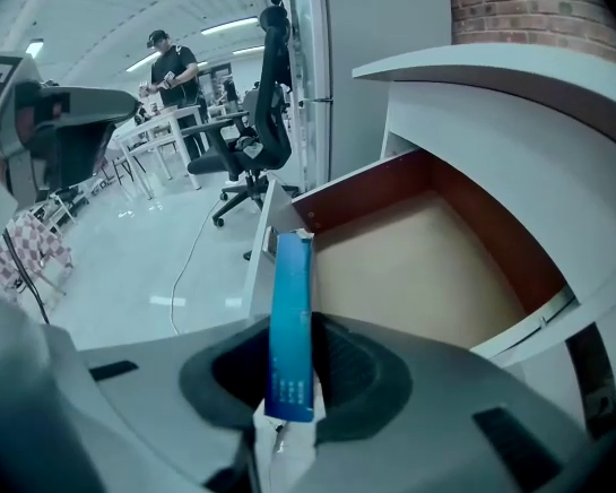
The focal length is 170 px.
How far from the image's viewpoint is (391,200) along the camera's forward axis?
307 mm

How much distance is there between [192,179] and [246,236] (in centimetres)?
100.5

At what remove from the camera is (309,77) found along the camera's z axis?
47.2 cm

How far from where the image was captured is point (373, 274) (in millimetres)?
254

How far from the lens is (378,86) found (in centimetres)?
41.3

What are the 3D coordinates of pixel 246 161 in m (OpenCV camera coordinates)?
(-0.296, -0.415, 0.738)

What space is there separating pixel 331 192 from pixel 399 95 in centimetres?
18.6

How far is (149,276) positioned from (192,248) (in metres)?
0.330

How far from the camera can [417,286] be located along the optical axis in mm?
212

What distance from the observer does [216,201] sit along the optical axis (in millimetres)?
1265

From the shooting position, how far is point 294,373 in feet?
0.257

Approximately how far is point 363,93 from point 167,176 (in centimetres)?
242.7

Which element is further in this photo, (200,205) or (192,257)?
(200,205)

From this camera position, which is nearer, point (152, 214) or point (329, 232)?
point (329, 232)

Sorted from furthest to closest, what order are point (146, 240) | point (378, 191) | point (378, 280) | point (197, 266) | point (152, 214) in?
point (152, 214)
point (146, 240)
point (197, 266)
point (378, 191)
point (378, 280)

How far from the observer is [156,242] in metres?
0.984

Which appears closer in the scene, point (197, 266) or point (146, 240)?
point (197, 266)

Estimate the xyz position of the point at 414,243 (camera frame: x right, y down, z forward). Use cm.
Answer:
(16.9, -0.2, 25.0)

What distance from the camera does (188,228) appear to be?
1061 mm

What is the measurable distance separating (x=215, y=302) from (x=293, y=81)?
124.3cm

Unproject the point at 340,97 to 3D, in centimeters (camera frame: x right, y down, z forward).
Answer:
(11.6, -48.6, 44.1)

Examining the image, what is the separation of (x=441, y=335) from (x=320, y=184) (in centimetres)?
64.8

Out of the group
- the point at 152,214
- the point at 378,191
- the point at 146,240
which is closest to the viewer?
the point at 378,191
